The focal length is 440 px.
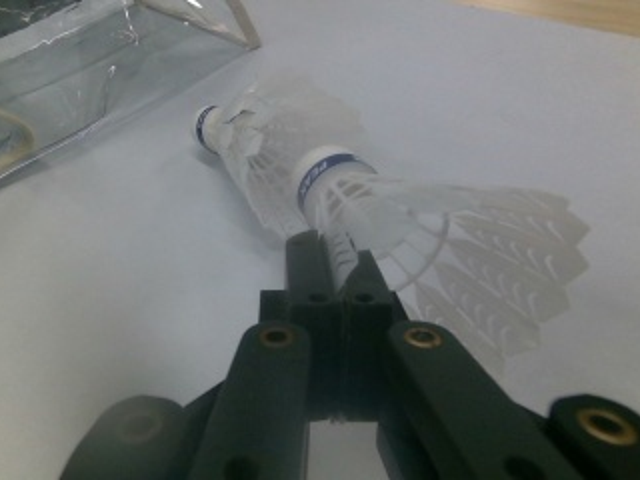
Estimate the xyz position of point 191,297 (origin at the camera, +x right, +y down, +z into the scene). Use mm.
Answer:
(-57, 25, 186)

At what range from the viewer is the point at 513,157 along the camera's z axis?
0.731ft

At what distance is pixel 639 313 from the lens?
16.3cm

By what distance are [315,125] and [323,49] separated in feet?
0.584

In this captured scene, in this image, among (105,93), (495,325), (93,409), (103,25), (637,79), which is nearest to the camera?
(495,325)

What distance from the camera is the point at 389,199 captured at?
0.125 m

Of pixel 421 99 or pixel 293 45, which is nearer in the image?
pixel 421 99

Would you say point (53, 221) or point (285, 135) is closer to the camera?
point (285, 135)

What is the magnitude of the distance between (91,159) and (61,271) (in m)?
0.091

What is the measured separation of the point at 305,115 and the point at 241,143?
28 mm

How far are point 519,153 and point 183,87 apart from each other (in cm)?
22.5

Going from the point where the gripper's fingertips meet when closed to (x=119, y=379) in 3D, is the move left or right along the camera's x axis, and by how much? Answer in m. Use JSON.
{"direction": "left", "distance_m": 0.078}

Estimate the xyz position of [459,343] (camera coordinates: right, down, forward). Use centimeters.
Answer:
(2.2, 1.7, 7.2)

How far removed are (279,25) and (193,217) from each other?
0.720 feet

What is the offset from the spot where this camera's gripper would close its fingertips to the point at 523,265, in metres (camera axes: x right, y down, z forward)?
(0.058, 0.001, 0.017)

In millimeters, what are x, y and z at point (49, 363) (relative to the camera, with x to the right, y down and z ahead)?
(-112, 51, 170)

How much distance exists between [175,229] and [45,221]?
0.081m

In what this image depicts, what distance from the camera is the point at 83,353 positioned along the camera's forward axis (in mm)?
172

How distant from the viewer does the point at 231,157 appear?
0.187 metres

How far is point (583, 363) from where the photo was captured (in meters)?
0.152

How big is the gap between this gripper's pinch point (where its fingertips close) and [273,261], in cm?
8.4

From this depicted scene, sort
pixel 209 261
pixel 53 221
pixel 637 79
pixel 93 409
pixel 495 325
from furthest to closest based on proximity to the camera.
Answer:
pixel 637 79
pixel 53 221
pixel 209 261
pixel 93 409
pixel 495 325

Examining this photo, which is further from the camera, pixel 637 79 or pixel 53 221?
pixel 637 79

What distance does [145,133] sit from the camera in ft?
0.901

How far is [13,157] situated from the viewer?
10.04 inches

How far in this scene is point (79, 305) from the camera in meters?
0.188

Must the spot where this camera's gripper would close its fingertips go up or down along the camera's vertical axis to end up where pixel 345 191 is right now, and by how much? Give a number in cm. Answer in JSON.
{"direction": "up", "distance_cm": 2.1}
